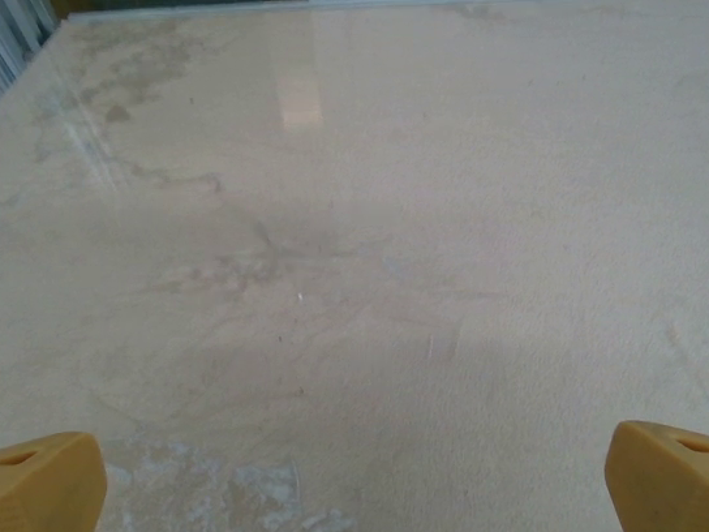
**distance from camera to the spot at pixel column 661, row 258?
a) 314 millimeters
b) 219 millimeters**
b

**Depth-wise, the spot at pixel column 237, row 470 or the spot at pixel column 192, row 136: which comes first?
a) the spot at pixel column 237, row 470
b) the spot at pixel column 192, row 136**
a

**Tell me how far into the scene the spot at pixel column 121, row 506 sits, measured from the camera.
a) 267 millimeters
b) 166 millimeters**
b

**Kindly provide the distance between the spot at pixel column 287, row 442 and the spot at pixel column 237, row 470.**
19 millimeters.

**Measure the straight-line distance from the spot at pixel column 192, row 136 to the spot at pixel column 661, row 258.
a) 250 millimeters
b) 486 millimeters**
a

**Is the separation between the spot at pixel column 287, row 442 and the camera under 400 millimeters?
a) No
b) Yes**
b

